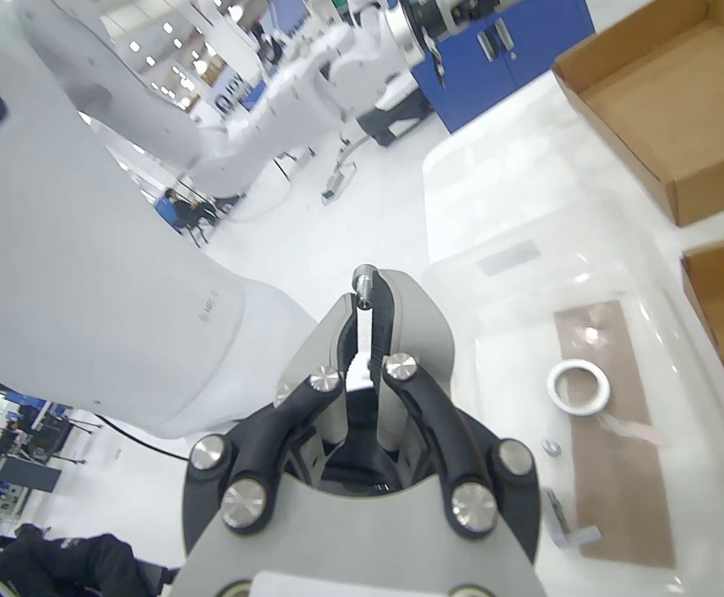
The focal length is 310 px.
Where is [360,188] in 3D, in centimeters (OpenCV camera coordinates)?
(2.0, -80.9, 226.6)

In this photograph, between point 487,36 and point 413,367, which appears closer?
point 413,367

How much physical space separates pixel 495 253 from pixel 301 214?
2553mm

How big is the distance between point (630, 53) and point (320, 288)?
1663 mm

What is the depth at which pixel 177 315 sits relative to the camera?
0.310 m

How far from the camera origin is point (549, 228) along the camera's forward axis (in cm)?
30.2

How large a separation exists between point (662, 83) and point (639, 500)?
494 millimetres

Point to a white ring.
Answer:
(579, 389)

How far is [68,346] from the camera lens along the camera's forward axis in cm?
24.9

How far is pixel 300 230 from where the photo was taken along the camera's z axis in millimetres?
2574

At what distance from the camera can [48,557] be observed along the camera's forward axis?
69.6cm

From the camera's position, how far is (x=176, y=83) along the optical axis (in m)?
4.471

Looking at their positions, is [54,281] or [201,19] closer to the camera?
[54,281]

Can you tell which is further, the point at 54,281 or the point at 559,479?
the point at 559,479

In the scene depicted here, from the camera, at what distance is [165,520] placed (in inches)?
76.18

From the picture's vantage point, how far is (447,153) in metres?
0.606

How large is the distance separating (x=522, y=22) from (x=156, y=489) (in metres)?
3.373

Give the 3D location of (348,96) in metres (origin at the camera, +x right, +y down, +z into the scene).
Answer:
(-0.015, -0.298, 0.447)
